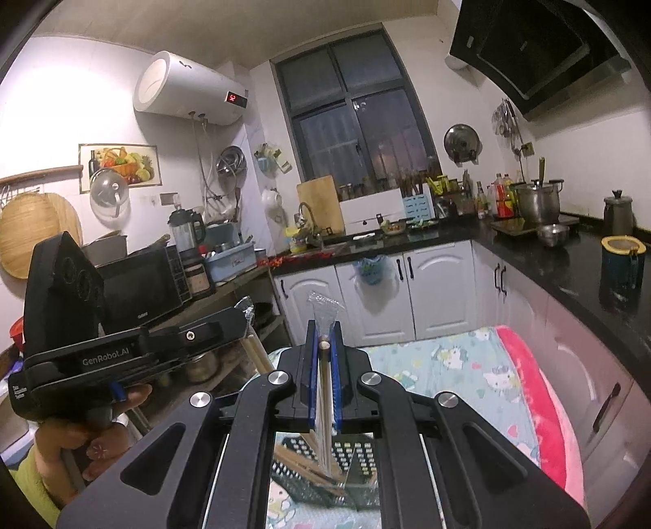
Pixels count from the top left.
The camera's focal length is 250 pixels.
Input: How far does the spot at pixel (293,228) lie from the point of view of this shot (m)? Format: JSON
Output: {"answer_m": 2.03}
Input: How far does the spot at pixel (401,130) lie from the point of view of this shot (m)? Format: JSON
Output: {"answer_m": 1.75}
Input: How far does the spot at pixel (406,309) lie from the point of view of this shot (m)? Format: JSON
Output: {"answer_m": 1.45}
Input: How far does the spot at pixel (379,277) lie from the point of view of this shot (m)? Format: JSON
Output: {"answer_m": 1.37}
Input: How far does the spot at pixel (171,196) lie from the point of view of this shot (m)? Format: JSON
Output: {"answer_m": 1.34}
